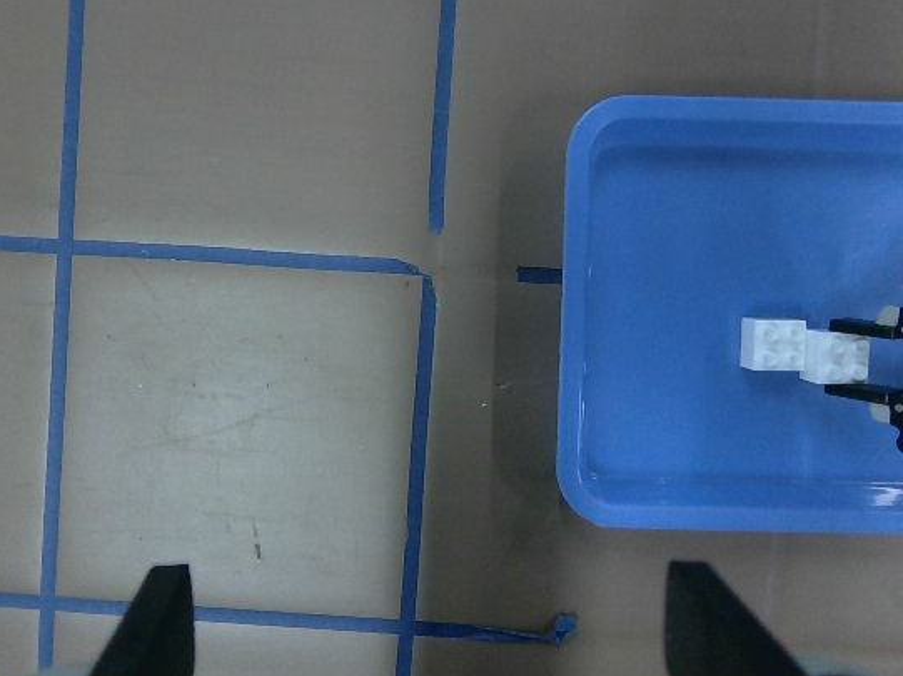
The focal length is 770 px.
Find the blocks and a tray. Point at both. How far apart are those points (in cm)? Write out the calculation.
Blocks: pixel (797, 349), depth ≈ 48.5 cm
Tray: pixel (736, 516), depth ≈ 48.4 cm
Gap in the image plane ≈ 11.1 cm
Depth gap = 48.5 − 48.4 = 0.1 cm
Distance = √(gap in the image plane² + depth gap²) = √(11.1² + 0.1²) = 11.1 cm
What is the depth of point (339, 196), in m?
0.51
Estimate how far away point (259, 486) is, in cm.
51.6
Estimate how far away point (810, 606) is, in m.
0.51
